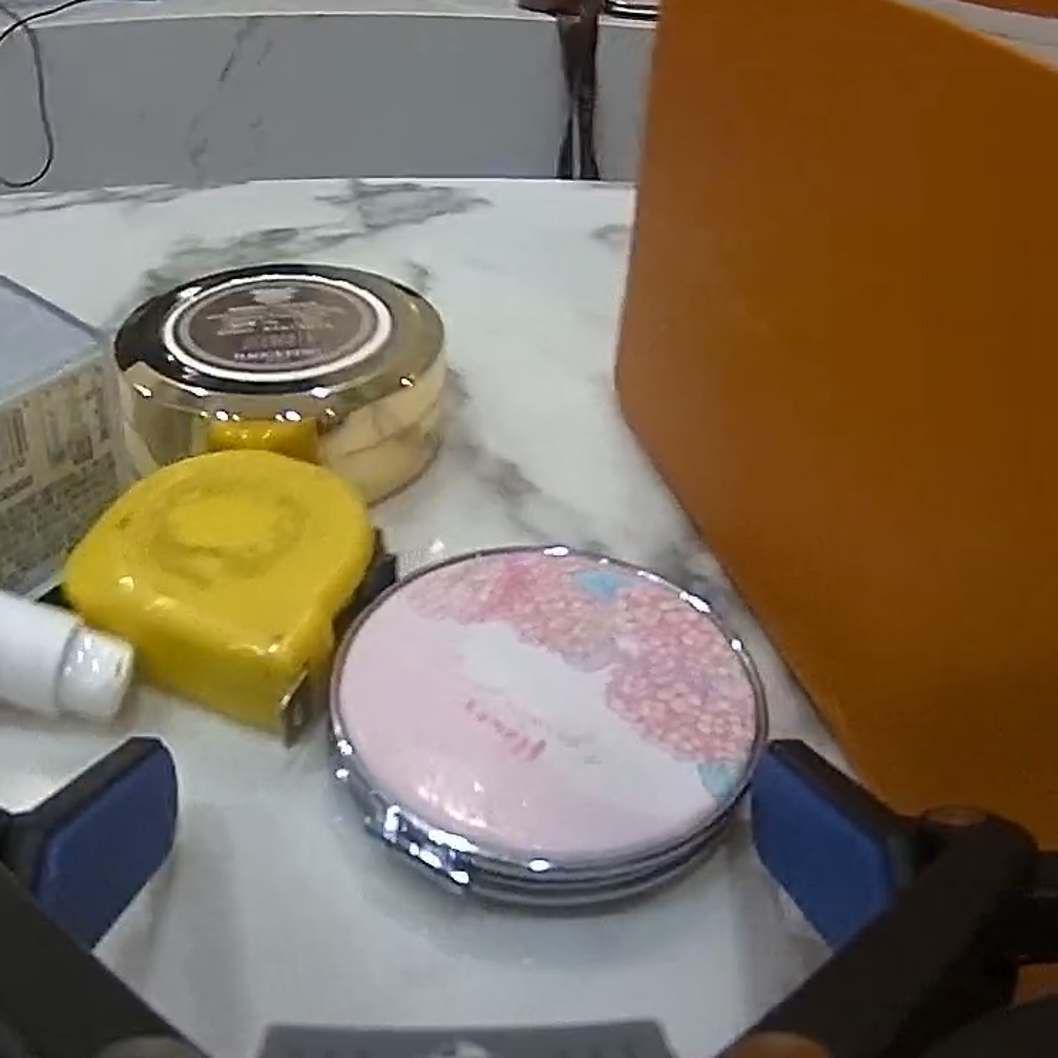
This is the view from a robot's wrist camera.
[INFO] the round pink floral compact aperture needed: 6.1 centimeters
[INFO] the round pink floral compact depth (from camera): 14.5 centimeters
